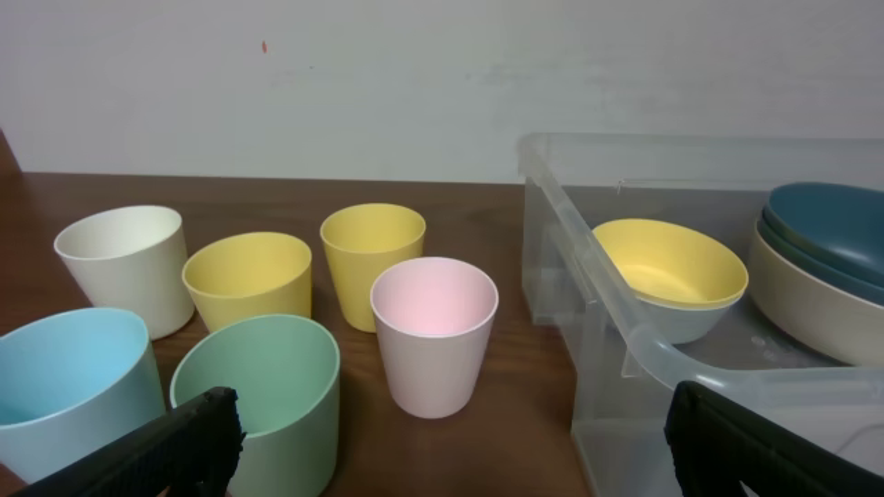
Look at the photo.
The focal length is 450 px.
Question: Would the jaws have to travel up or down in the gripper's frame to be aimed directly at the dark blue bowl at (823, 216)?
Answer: Move the gripper down.

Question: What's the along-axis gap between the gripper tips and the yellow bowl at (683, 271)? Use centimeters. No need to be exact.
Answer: I'd say 26 cm.

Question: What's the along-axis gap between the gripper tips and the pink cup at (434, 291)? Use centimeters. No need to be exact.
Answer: I'd say 19 cm.

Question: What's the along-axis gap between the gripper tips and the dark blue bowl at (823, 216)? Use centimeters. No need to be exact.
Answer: I'd say 24 cm.

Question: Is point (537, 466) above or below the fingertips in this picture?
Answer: Point (537, 466) appears below the fingertips in the picture.

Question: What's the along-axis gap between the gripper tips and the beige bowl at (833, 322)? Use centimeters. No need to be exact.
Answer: I'd say 18 cm.

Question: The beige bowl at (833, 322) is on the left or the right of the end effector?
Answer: Right, no doubt.

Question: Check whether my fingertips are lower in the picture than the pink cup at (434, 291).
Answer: Yes.

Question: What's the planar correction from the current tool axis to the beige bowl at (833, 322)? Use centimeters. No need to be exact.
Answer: The alignment correction needed for the beige bowl at (833, 322) in the gripper frame is 27 cm to the right and 11 cm down.

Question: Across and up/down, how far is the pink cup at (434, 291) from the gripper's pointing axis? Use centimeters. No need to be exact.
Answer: The sideways and vertical offset from the gripper's axis to the pink cup at (434, 291) is 1 cm to the left and 9 cm down.

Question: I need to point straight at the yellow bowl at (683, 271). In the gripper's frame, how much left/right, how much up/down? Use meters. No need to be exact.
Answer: It's 0.20 m to the right and 0.11 m down in the gripper's frame.

